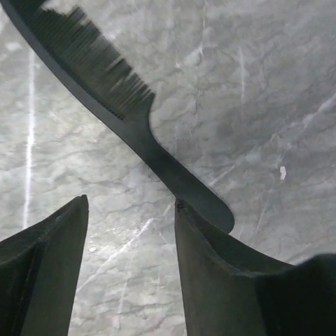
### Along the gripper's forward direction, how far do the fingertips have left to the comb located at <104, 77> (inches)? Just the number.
2.8

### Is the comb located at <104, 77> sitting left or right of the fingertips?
left

